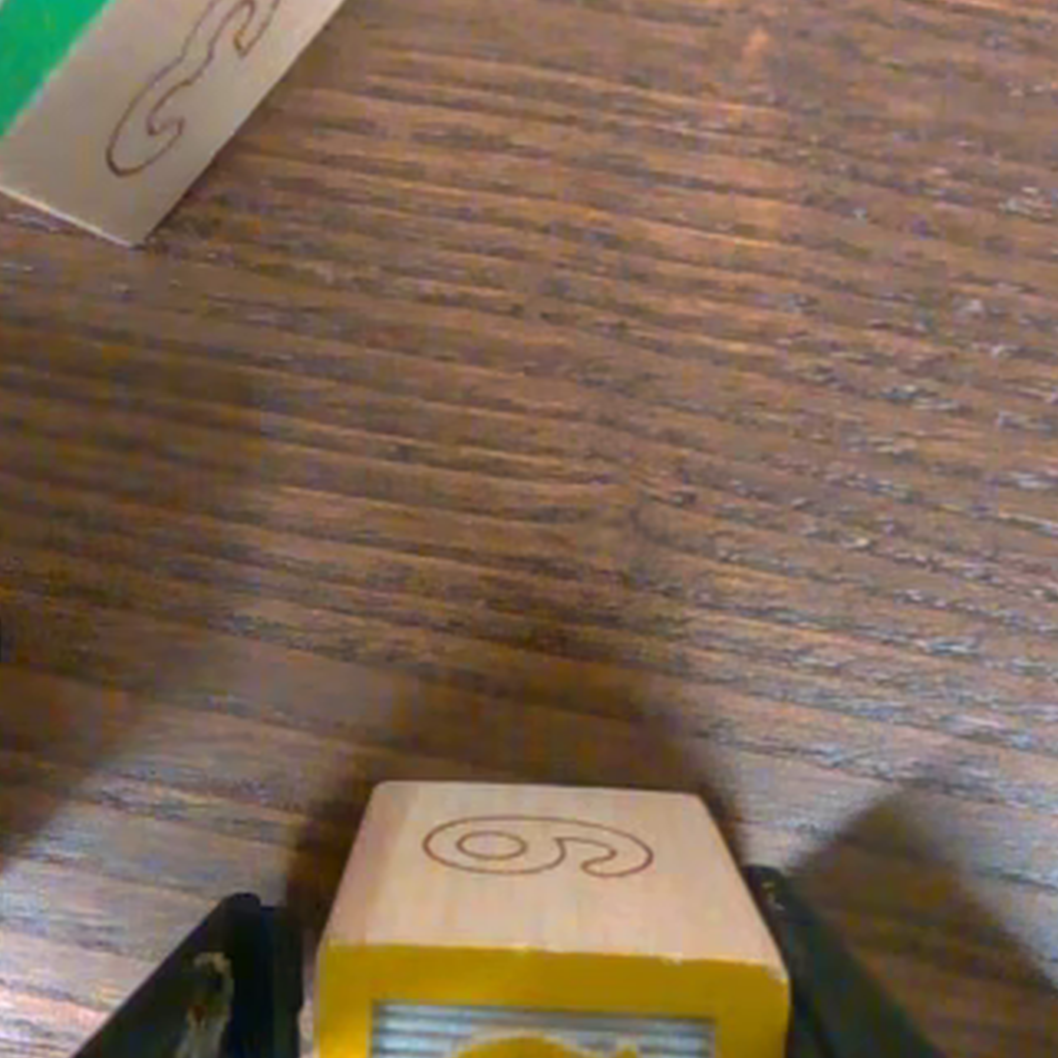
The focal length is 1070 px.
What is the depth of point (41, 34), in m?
0.07
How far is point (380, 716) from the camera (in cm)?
10.0
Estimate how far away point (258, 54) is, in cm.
8.7
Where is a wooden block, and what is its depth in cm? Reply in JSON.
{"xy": [555, 997], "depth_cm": 6.7}
